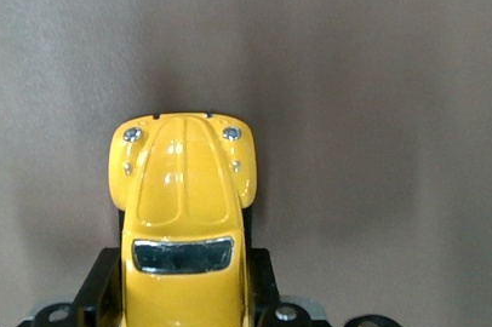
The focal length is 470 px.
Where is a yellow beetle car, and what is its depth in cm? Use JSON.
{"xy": [181, 166], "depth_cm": 14.0}
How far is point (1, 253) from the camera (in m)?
0.16
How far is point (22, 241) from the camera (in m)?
0.16
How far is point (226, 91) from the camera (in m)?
0.16
